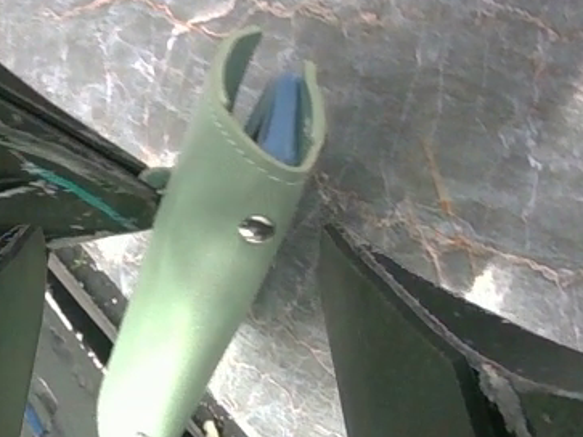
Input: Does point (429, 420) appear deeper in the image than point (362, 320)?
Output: Nope
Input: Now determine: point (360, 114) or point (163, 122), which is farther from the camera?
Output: Point (163, 122)
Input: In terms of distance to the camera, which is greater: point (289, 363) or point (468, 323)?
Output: Point (289, 363)
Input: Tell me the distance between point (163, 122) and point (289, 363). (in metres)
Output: 0.103 meters
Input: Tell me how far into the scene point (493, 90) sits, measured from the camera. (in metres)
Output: 0.182 meters
